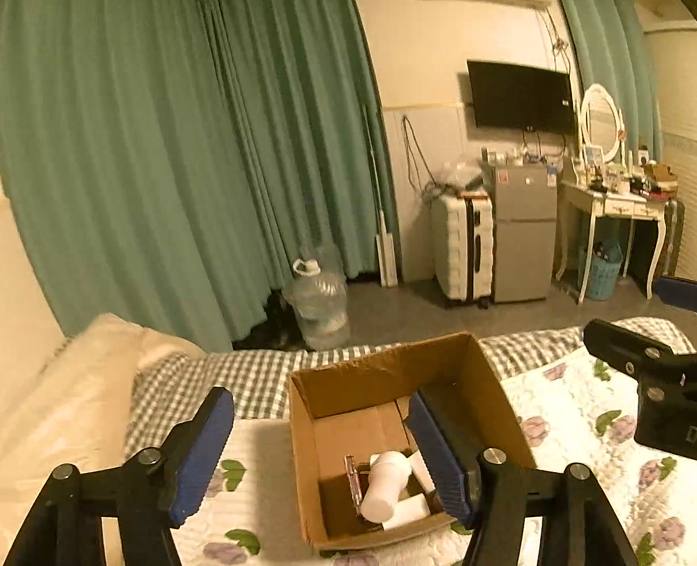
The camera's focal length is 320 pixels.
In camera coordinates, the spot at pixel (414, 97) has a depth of 1.7 meters.
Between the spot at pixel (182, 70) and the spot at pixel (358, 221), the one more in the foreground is the spot at pixel (182, 70).
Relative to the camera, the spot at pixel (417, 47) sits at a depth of 1.5 meters.
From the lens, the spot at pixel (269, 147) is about 1.9 meters away.
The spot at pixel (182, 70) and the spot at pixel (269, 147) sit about 0.8 meters from each other.
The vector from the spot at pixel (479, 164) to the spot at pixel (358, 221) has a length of 0.9 meters.
